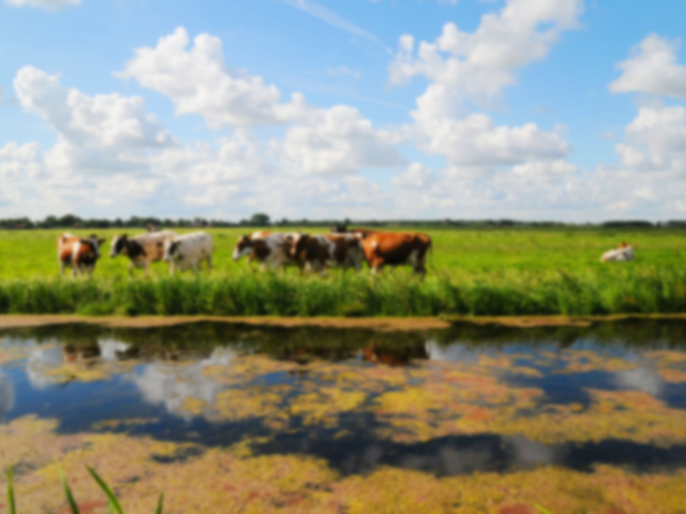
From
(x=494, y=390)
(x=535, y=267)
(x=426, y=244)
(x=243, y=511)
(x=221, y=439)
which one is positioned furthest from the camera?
(x=535, y=267)

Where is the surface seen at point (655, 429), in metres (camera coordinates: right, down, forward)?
(3.00, 1.66, 4.63)

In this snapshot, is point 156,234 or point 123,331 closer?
point 123,331

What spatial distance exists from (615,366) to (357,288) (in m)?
5.50

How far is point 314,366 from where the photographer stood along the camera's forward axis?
6.87 meters

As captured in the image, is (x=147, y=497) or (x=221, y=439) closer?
(x=147, y=497)

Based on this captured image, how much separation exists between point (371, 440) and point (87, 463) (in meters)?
2.45

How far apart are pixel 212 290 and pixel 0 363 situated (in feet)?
14.3

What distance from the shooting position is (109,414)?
17.1ft

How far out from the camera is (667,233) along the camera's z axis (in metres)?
62.1

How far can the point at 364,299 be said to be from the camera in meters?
10.7

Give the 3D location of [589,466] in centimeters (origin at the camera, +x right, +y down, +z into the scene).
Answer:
(201, 171, 394)

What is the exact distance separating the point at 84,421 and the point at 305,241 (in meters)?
10.7

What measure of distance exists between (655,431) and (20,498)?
17.8ft

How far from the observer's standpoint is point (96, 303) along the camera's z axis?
11295 mm

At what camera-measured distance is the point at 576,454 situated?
13.6 ft

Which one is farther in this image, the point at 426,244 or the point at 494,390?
the point at 426,244

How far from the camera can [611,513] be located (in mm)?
3324

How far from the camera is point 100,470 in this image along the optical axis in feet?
13.2

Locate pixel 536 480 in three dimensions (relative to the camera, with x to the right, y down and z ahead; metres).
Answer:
(1.49, 1.73, 3.74)

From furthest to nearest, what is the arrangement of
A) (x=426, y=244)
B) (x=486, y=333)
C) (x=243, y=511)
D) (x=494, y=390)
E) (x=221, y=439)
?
(x=426, y=244) > (x=486, y=333) > (x=494, y=390) > (x=221, y=439) > (x=243, y=511)

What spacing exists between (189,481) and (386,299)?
722 centimetres

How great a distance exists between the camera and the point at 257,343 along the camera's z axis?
8.36 meters
